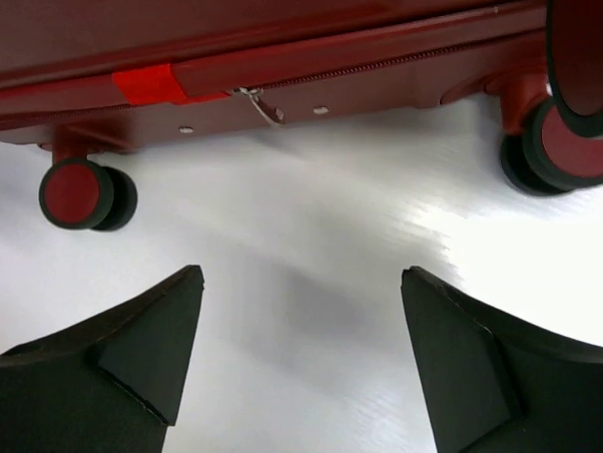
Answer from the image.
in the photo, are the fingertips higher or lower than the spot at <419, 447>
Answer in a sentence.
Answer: The fingertips are higher in the photo.
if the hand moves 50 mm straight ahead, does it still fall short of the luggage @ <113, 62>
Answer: yes
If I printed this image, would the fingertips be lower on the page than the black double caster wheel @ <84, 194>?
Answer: Yes.
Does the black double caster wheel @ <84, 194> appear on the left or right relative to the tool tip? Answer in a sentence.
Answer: In the photo, the black double caster wheel @ <84, 194> is found to the left of the gripper.
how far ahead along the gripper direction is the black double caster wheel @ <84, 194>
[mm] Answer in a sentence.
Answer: The approach-axis offset between the TCP and the black double caster wheel @ <84, 194> is 132 mm.
